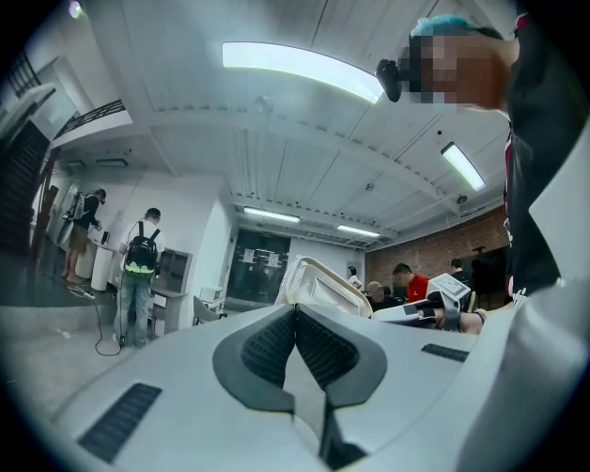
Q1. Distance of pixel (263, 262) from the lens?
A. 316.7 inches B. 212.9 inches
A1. B

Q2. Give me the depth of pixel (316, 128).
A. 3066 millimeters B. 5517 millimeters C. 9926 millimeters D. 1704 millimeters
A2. D

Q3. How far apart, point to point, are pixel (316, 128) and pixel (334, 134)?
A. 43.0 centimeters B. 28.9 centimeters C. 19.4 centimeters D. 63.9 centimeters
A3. B

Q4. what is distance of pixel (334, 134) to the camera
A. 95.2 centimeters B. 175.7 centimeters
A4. B

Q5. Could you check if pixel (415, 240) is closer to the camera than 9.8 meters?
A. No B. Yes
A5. B

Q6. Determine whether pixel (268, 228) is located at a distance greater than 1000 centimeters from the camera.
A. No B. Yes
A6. A

